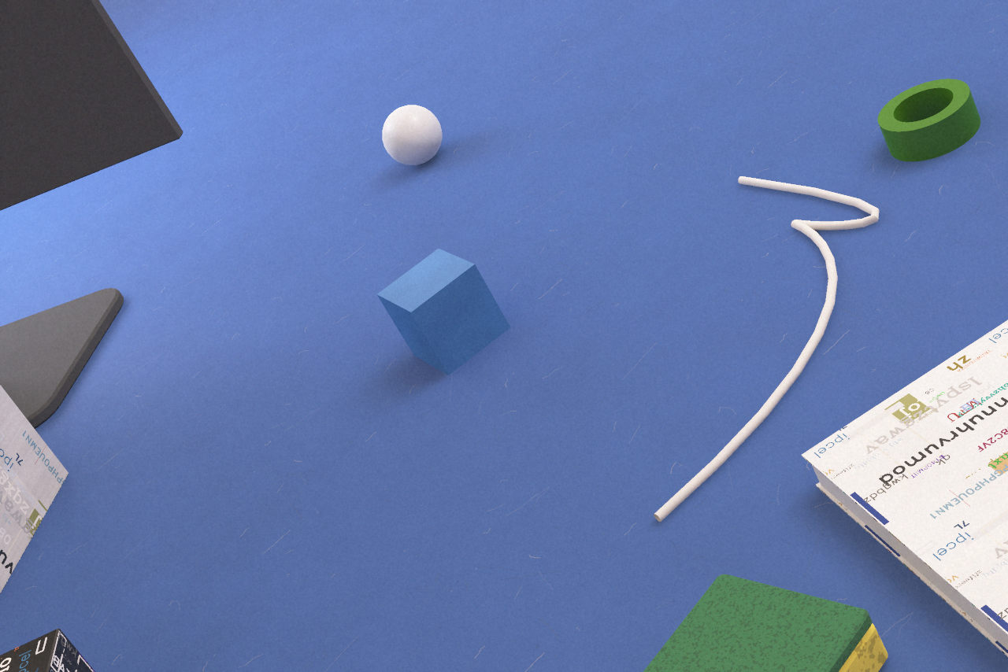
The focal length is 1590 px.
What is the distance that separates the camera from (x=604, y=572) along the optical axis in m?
0.673

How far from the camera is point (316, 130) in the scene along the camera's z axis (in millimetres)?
1305

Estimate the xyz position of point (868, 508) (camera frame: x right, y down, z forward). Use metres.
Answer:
(0.138, 0.066, 0.602)

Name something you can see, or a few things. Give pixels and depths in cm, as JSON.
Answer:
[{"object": "ball", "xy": [412, 134], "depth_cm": 111.2}]

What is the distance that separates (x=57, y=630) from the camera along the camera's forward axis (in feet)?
2.341

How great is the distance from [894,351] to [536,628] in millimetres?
201

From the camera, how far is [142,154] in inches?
58.10

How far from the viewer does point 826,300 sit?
2.475ft

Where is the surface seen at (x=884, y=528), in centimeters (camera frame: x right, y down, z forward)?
(14.2, 7.2, 59.1)

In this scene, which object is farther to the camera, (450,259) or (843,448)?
(450,259)

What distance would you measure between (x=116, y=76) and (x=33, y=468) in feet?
0.816

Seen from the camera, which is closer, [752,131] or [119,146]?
[752,131]

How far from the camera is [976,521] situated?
1.873ft

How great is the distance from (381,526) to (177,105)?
0.877m

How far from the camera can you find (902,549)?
59.2cm

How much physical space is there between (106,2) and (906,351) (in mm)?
1644

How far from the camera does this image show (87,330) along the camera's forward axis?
1.149m

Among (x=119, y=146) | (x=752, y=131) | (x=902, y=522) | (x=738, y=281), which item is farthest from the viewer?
(x=119, y=146)
